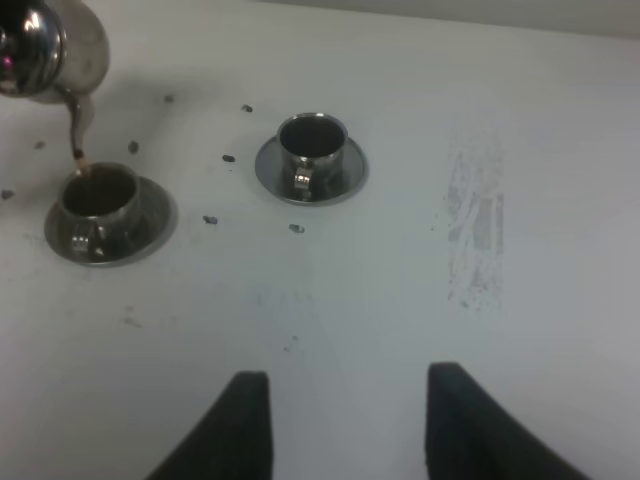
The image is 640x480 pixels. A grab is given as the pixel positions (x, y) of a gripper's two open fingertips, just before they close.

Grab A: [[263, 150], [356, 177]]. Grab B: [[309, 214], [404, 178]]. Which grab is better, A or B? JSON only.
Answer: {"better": "A", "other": "misses"}

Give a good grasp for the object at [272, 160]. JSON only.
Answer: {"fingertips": [[258, 162], [364, 167]]}

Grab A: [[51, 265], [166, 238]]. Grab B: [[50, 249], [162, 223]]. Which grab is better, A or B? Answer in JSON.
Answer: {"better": "B", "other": "slips"}

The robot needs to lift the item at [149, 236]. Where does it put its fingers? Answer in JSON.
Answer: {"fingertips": [[50, 238], [162, 201]]}

